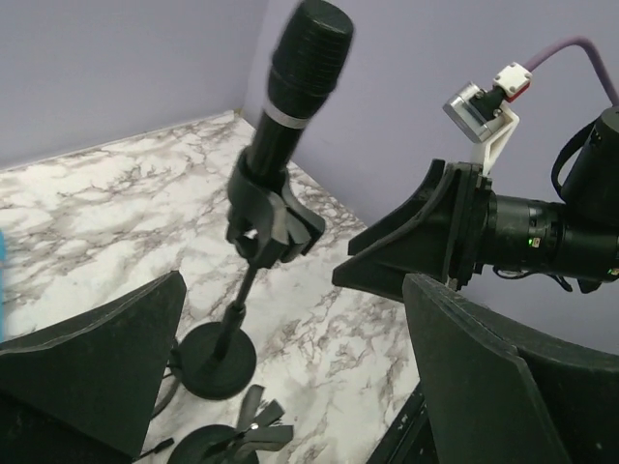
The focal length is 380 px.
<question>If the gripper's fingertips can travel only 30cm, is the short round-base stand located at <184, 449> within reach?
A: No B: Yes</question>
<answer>A: No</answer>
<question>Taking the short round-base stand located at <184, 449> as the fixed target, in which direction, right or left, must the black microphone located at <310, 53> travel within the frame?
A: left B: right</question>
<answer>A: left</answer>
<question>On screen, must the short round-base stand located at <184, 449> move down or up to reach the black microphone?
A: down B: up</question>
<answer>B: up</answer>
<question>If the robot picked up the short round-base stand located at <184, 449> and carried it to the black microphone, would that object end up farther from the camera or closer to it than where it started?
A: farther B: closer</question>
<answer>B: closer</answer>
